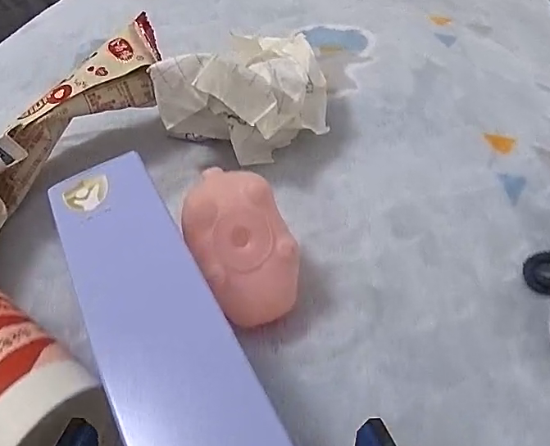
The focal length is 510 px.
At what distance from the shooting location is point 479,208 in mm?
191

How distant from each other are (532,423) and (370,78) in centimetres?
18.8

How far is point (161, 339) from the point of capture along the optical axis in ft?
0.356

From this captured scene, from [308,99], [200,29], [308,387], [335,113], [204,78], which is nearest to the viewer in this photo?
[308,387]

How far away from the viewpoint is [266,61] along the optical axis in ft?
0.677

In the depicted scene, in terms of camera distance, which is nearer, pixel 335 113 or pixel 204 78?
pixel 204 78

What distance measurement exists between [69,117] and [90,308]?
0.382ft

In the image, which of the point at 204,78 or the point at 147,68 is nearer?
the point at 204,78

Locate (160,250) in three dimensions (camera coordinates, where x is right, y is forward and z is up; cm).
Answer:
(-2.9, 12.7, -0.7)

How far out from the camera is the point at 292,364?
150 mm

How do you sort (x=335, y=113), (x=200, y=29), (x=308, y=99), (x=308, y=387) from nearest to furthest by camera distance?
(x=308, y=387) < (x=308, y=99) < (x=335, y=113) < (x=200, y=29)

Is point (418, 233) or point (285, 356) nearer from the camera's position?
point (285, 356)

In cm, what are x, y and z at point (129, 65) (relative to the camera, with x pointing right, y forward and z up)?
(-6.1, 20.7, 7.0)

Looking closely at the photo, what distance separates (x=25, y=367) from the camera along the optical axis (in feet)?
0.319

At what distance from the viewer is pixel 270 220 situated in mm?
152

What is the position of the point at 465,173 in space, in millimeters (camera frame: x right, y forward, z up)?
(81, 204, 23)

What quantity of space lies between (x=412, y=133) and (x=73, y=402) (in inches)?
7.23

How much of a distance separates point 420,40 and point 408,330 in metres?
0.205

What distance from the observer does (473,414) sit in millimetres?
134

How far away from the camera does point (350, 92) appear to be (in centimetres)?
24.9

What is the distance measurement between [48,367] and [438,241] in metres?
0.138

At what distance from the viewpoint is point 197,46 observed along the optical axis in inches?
11.72

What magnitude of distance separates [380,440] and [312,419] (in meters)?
0.039
